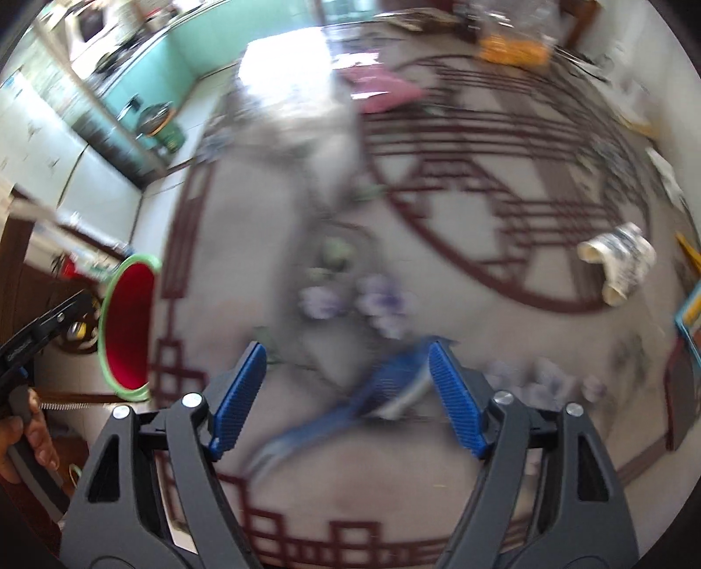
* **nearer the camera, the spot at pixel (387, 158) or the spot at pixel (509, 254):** the spot at pixel (509, 254)
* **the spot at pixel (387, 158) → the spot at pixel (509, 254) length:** 152 millimetres
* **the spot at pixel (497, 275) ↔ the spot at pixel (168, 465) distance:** 378 millimetres
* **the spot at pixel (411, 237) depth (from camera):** 226 millimetres
